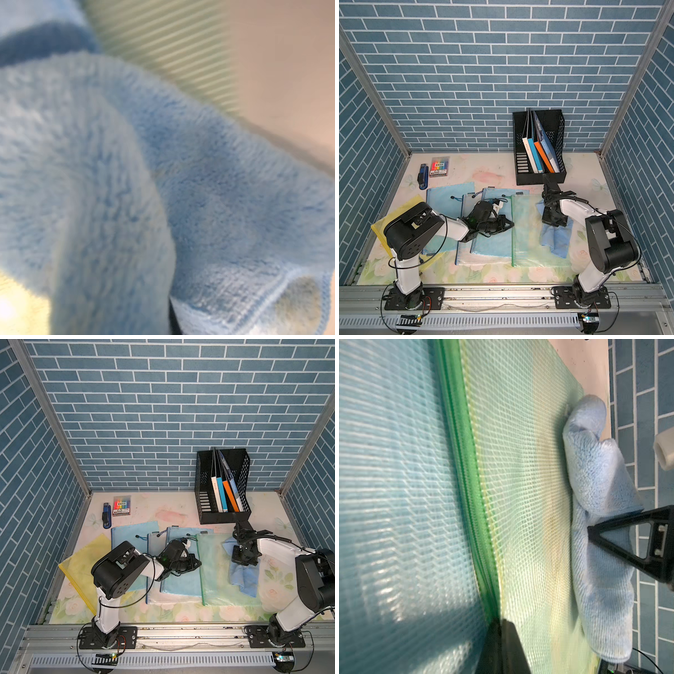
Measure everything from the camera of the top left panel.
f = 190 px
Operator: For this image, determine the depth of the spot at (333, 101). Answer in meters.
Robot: 0.087
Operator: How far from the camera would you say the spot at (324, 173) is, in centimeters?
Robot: 9.6
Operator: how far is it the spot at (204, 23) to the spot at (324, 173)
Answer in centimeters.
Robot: 8.0
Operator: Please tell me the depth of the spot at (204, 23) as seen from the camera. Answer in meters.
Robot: 0.073
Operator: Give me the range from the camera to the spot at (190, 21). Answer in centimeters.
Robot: 7.2
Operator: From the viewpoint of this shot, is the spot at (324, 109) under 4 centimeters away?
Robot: Nope
